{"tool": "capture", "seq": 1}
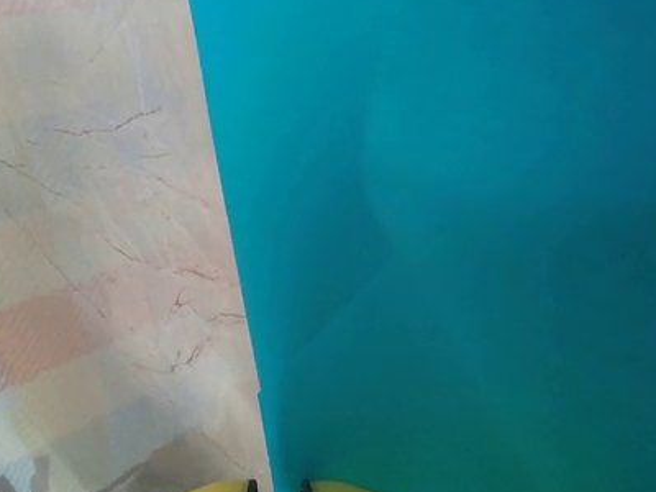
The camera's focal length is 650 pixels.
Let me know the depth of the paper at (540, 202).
approx. 5.3 cm
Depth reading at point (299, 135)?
approx. 7.1 cm
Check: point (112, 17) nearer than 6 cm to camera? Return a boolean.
false
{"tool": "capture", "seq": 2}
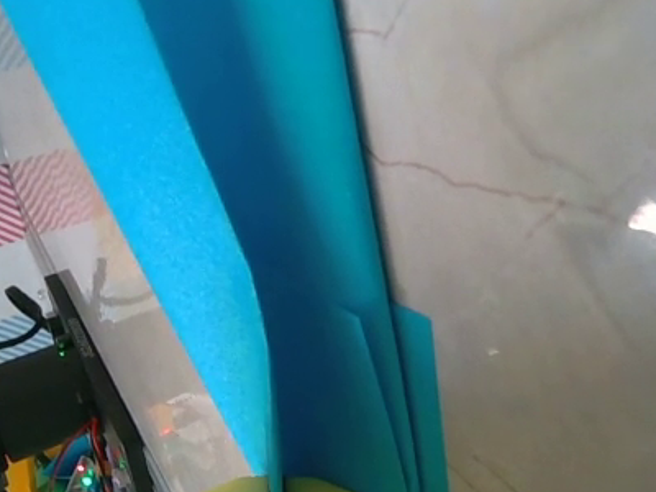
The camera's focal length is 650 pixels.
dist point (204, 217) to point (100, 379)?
approx. 30.9 cm
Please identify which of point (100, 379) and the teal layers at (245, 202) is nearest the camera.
the teal layers at (245, 202)
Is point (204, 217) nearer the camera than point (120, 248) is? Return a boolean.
true
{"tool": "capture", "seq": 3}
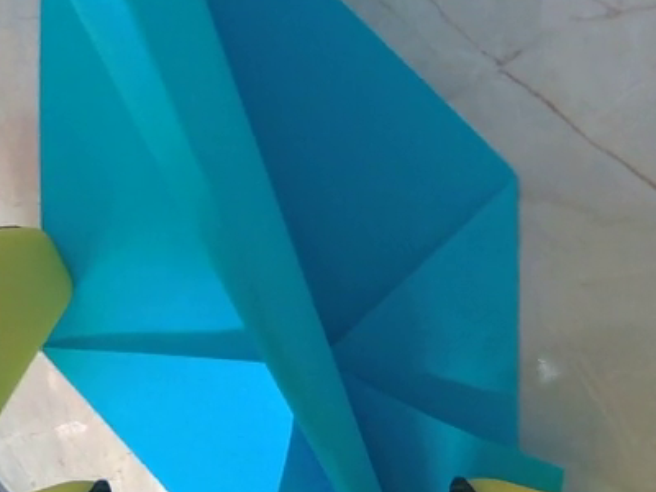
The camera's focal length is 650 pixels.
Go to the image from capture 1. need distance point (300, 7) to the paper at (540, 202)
approx. 3.1 cm
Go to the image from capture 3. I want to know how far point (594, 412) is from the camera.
approx. 9.2 cm
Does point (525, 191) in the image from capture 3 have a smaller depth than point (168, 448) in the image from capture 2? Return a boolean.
true
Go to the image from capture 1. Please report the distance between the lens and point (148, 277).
approx. 11.6 cm
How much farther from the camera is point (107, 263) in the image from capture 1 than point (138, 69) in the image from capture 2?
5.3 cm
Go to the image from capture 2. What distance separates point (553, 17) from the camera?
approx. 4.3 cm
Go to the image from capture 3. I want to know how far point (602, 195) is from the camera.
approx. 8.4 cm
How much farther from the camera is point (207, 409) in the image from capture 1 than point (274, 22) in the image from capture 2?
5.4 cm
